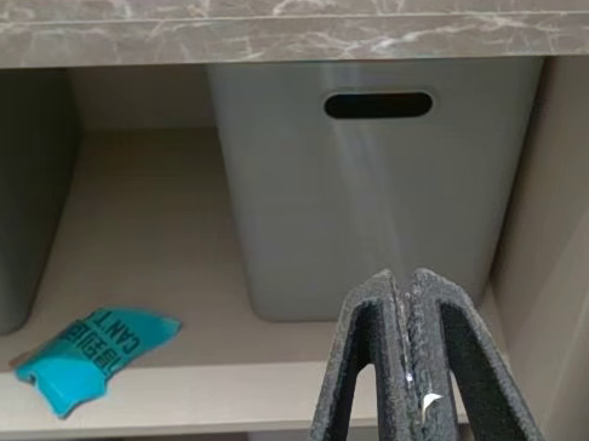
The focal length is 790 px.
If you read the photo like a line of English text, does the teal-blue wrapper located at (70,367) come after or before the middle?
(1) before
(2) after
(1)
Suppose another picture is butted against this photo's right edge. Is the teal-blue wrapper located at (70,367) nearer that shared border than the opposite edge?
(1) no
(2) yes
(1)
